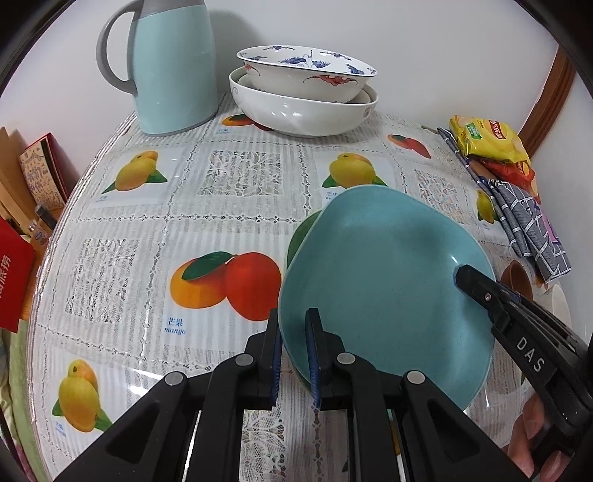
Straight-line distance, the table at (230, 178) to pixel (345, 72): 25.2 cm.
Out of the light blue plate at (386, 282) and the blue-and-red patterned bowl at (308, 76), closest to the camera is the light blue plate.
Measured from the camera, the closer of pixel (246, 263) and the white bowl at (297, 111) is pixel (246, 263).
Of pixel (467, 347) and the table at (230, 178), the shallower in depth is pixel (467, 347).
